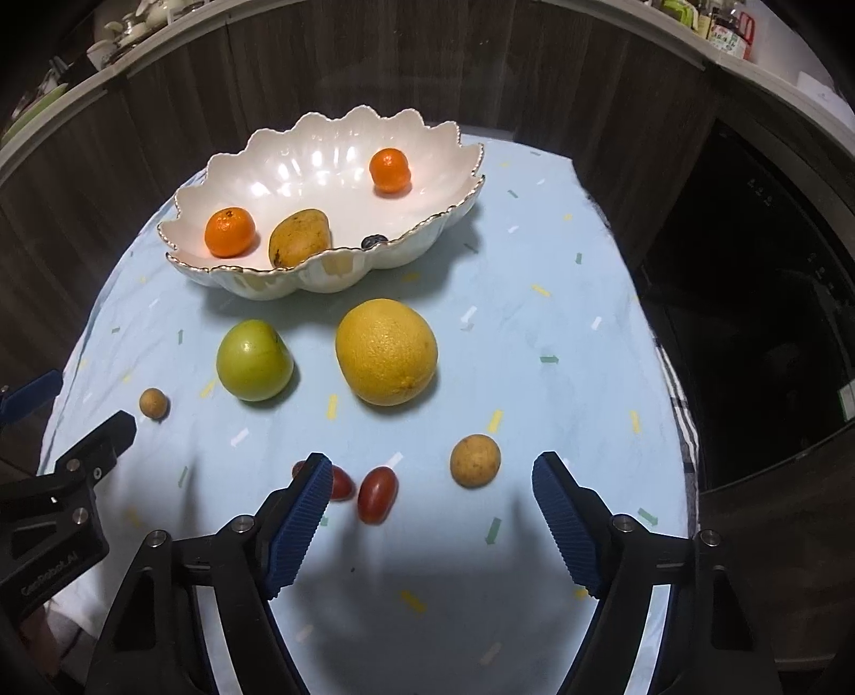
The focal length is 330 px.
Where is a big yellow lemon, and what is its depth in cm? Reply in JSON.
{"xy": [384, 344], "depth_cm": 15.6}
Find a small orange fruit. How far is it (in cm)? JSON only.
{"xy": [230, 230], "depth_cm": 21.9}
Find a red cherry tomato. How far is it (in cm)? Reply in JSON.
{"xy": [378, 491], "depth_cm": 15.6}
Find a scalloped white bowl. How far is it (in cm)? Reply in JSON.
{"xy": [313, 165], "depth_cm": 30.3}
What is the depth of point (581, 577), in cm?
6.5
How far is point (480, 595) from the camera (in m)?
0.140
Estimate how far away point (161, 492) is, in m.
0.150
